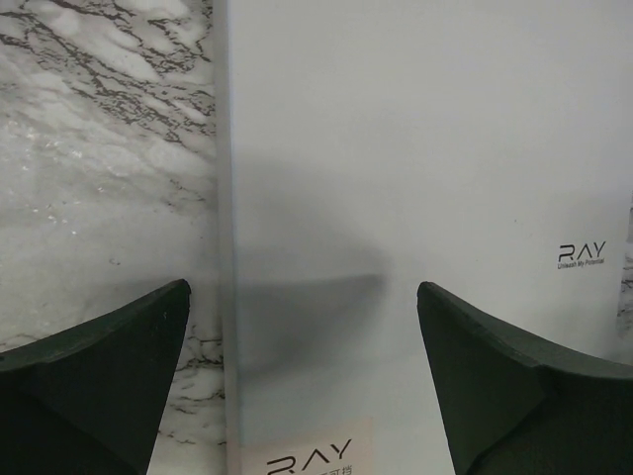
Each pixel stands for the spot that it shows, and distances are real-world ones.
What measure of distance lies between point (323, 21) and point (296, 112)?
3.6 centimetres

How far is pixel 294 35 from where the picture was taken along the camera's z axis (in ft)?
0.458

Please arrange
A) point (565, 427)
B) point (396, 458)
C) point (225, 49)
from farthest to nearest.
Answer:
1. point (396, 458)
2. point (225, 49)
3. point (565, 427)

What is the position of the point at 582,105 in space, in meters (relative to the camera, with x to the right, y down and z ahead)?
(0.141, -0.073, 0.206)

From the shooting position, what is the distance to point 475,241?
190mm

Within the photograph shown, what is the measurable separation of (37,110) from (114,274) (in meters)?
0.061

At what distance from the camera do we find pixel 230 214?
0.140m

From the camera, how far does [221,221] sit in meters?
0.149

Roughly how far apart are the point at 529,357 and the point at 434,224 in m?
0.106

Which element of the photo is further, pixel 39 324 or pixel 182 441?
pixel 182 441

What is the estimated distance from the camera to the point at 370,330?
0.551ft

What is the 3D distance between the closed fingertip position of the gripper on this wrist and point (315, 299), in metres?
0.009

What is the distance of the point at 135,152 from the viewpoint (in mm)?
141

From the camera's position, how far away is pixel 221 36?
132 millimetres

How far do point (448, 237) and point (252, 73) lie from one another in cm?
11.2

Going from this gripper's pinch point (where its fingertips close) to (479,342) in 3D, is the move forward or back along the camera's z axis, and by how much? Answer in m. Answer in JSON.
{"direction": "back", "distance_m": 0.057}

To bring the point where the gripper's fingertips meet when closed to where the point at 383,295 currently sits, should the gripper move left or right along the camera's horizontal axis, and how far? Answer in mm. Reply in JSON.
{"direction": "right", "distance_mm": 34}

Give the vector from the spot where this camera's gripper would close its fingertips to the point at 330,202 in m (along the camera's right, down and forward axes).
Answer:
(0.011, -0.035, 0.004)

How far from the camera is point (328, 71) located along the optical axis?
14.7 cm

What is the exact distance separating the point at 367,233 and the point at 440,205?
1.62 inches

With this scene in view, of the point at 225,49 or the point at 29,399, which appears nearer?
the point at 29,399

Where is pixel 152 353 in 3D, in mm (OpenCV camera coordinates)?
(-51, 34, 117)

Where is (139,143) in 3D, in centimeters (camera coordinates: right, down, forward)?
(-6.6, -3.6, 14.1)

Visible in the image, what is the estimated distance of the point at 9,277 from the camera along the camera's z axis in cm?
13.3

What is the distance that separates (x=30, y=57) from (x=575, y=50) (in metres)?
0.244

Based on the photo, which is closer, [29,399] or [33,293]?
[29,399]

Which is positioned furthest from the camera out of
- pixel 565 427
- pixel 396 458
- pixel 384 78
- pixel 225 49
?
pixel 396 458
